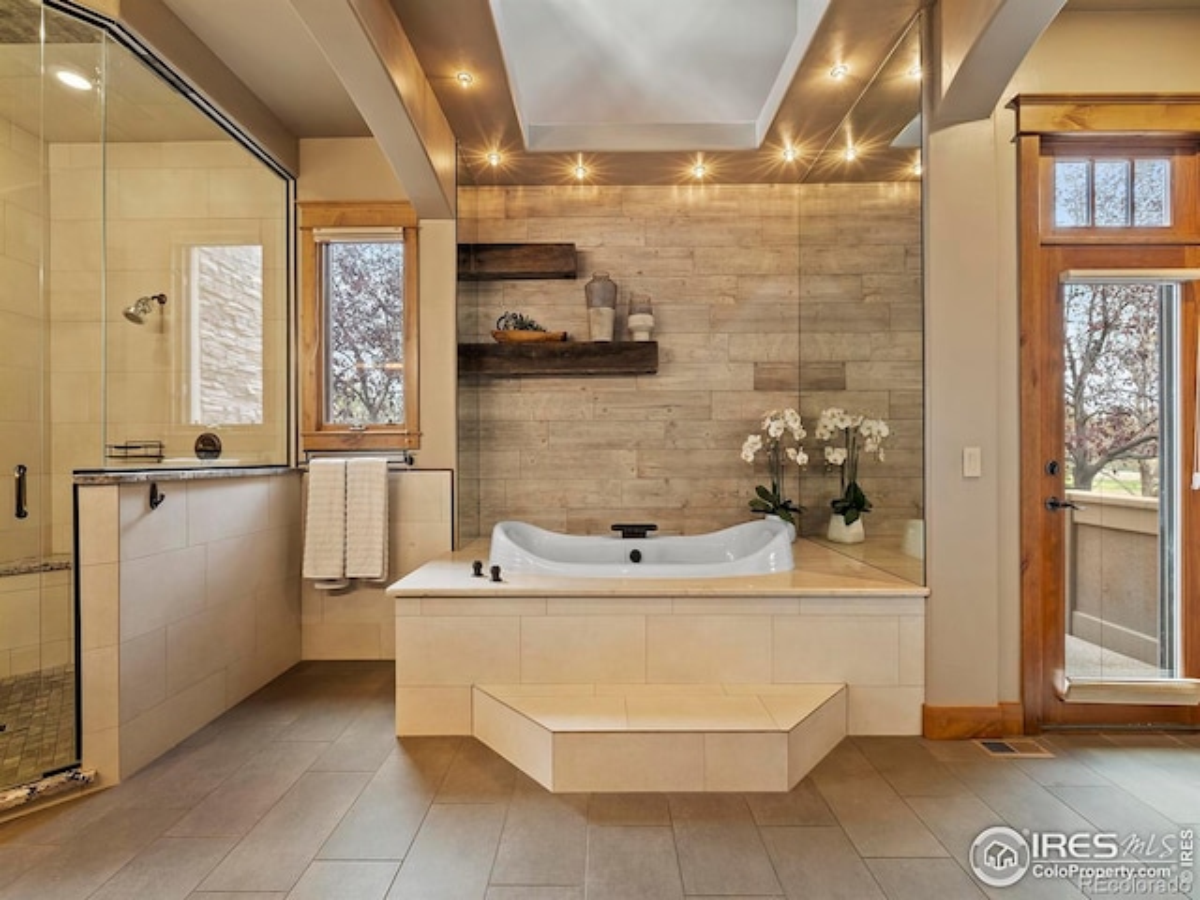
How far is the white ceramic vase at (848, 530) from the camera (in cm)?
322.7
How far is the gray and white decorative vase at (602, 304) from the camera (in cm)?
353.5
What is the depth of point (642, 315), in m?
3.57
